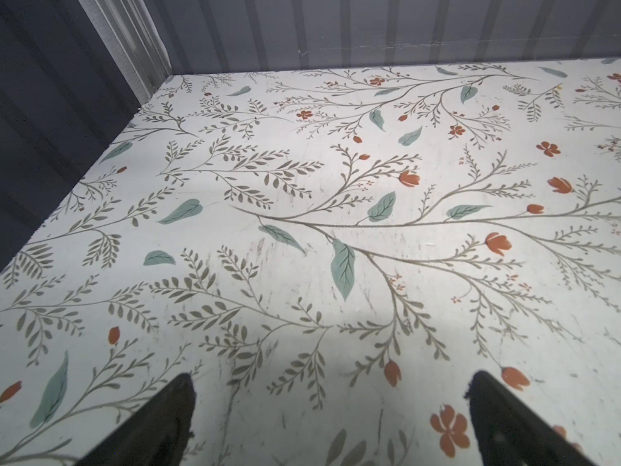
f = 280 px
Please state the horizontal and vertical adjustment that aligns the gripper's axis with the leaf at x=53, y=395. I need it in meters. Left by 0.141 meters and down by 0.047 meters
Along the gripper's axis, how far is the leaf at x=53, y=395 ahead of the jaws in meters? ~0.032 meters
